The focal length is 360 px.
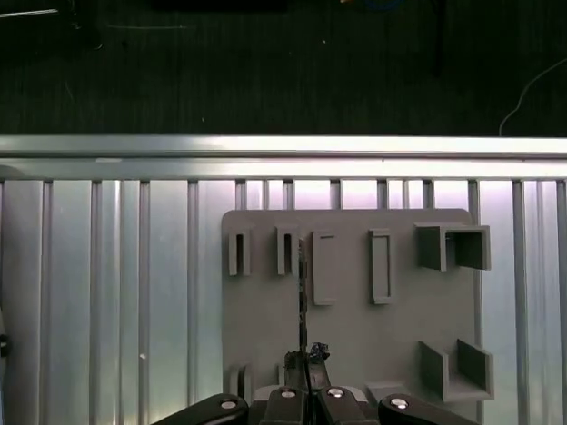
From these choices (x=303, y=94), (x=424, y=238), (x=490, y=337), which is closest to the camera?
(x=424, y=238)

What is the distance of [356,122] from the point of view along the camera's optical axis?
3.713 feet

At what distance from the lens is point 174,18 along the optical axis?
1113mm

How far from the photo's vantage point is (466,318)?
29.7cm

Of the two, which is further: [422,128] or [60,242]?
[422,128]

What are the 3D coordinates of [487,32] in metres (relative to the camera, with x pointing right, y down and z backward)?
(0.670, -0.592, -1.181)

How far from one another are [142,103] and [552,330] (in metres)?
1.122

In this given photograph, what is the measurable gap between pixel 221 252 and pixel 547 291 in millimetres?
281

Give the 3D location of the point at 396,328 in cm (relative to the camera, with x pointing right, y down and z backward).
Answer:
(9.2, 9.5, -29.3)

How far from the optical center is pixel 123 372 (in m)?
0.288

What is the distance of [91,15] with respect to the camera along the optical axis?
1102 mm

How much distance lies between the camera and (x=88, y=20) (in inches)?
43.28

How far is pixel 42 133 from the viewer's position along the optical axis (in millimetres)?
1098

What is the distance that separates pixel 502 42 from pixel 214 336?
4.440 ft

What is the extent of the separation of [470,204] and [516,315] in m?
0.103

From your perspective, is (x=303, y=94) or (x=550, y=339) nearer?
(x=550, y=339)

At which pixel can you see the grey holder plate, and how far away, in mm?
[360,343], 291 mm

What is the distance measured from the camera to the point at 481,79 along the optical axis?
1.170 m
